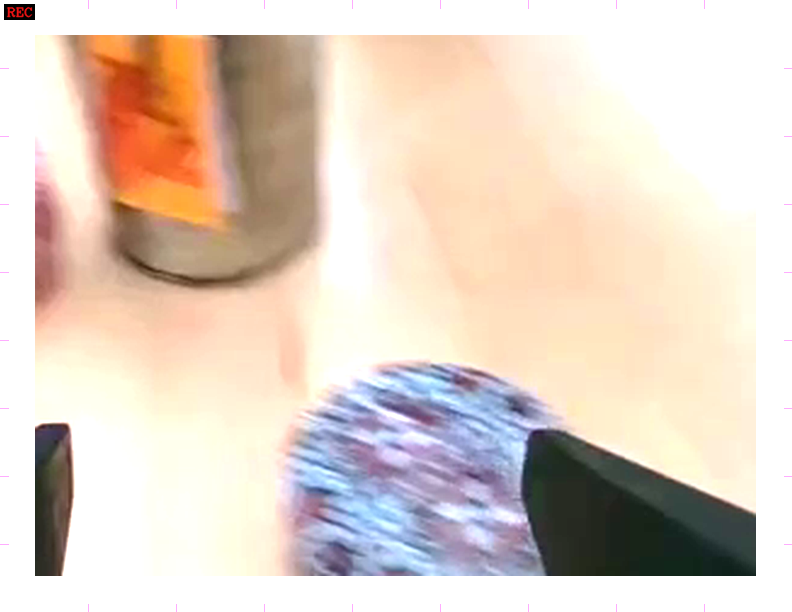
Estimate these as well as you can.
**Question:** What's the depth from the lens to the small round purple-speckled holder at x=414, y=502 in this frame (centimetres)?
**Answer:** 15.7 cm

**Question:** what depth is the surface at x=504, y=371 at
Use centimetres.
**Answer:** 23.0 cm

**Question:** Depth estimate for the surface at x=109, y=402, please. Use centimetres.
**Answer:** 21.3 cm

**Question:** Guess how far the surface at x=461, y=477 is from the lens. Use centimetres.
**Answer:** 16.1 cm

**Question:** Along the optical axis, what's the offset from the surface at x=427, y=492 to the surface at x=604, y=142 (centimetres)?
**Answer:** 14.5 cm

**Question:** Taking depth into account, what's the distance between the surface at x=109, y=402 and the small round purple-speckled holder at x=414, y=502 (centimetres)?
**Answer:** 10.2 cm

